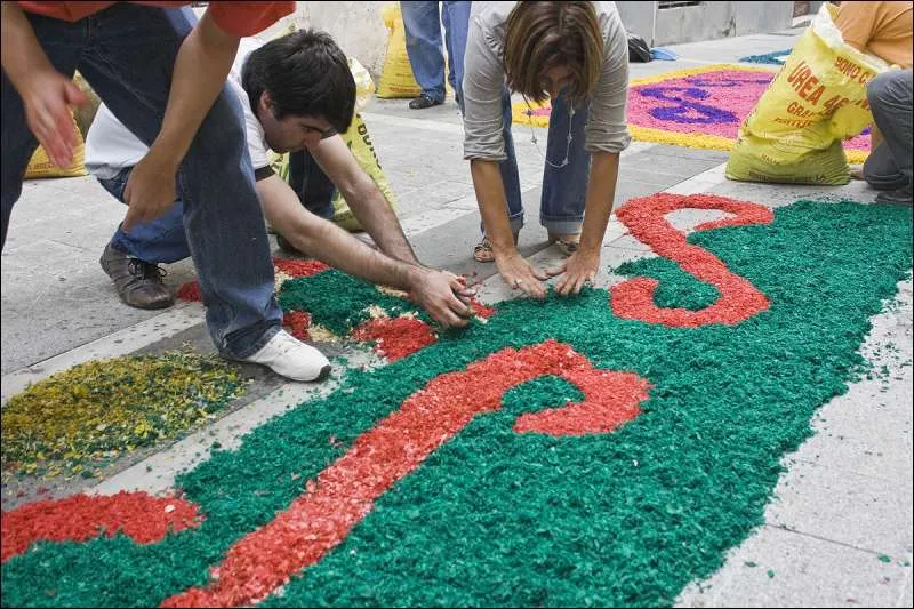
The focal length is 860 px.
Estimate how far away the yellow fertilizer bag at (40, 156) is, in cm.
385.9
